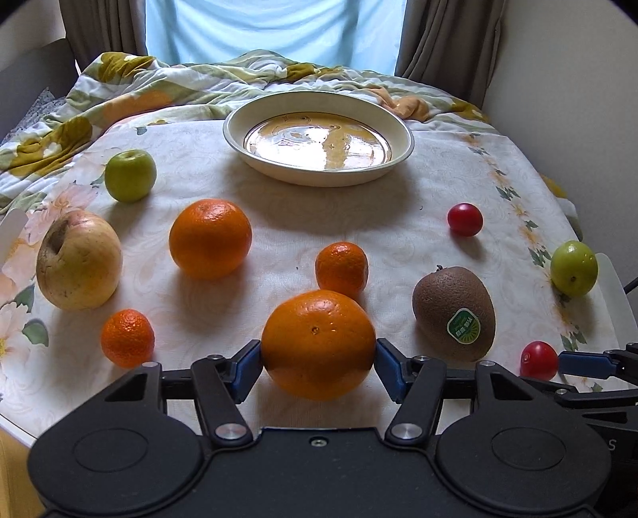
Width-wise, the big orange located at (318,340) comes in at 53 mm.
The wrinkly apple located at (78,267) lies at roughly 138 mm from the camera.
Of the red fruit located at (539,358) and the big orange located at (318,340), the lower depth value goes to the big orange.
